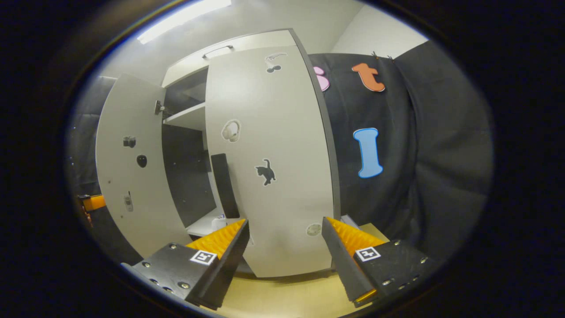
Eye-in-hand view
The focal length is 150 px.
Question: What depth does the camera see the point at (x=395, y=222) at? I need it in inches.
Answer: 24.9 inches.

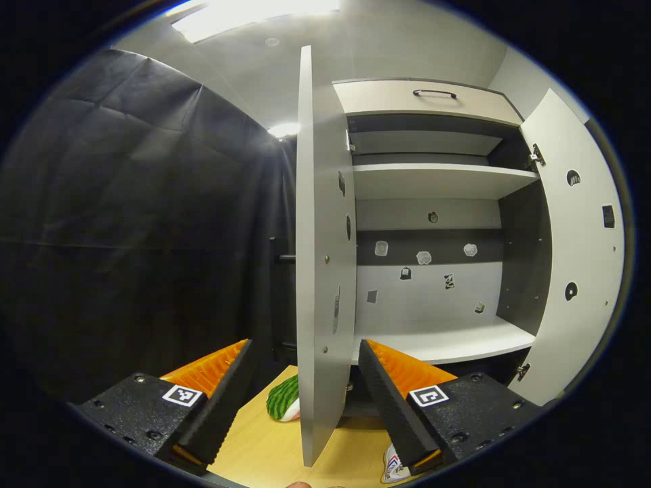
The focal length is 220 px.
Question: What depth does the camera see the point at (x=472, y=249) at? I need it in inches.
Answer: 21.2 inches.

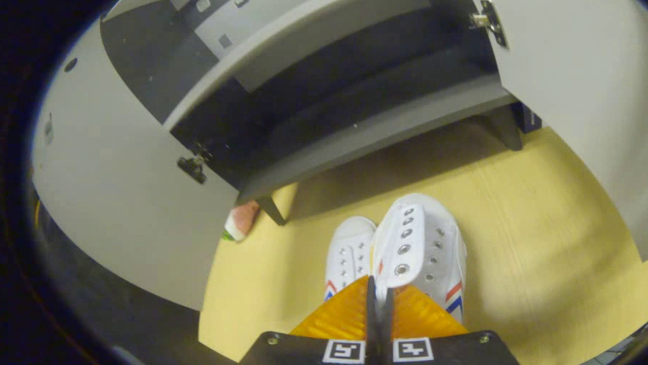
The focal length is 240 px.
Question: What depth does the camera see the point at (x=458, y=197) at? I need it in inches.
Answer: 10.9 inches.

